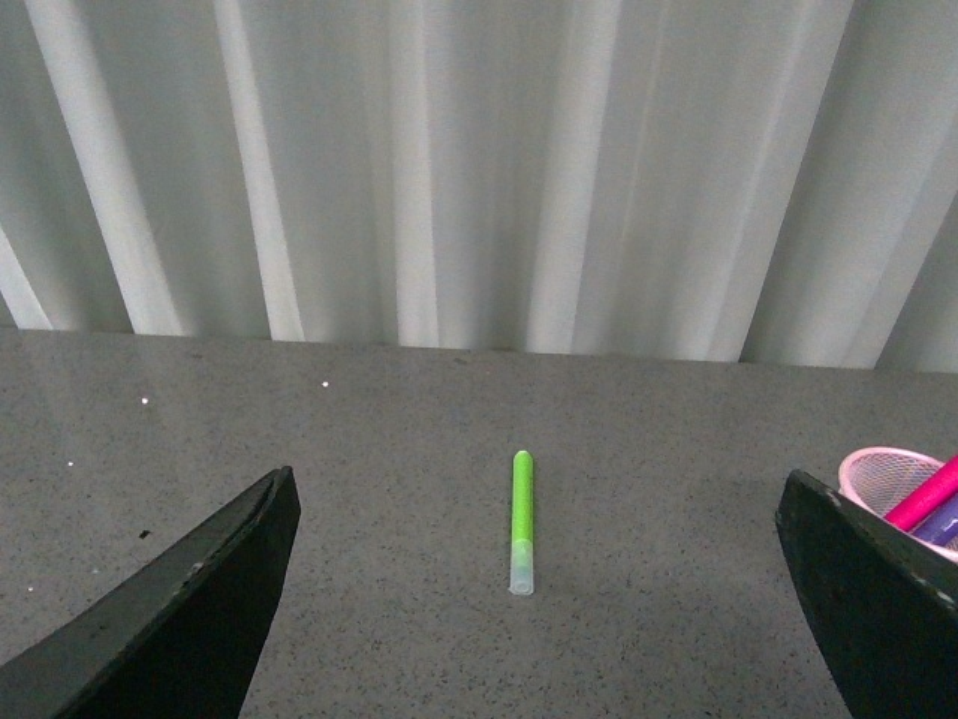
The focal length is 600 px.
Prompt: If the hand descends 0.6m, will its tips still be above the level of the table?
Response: no

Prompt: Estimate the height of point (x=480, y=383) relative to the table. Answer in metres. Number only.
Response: 0.000

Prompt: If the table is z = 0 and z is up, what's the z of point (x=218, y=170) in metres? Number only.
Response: 0.181

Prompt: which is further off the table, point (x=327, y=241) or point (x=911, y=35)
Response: point (x=911, y=35)

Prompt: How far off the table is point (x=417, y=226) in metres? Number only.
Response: 0.144

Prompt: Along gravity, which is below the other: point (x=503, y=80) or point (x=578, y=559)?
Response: point (x=578, y=559)

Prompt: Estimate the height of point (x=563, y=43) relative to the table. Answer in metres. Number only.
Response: 0.312

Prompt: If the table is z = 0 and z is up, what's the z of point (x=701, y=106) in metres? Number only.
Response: 0.263

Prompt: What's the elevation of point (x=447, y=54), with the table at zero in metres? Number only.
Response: 0.300

